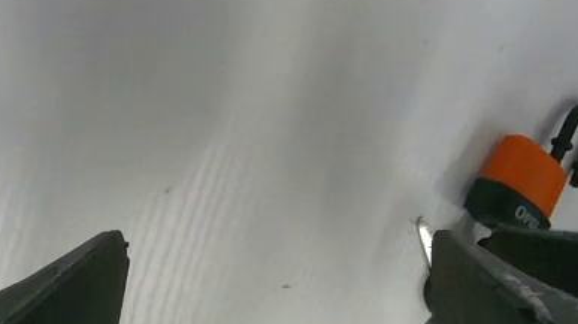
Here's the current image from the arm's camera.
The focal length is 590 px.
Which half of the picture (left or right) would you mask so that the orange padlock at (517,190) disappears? right
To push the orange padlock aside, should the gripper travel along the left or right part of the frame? right
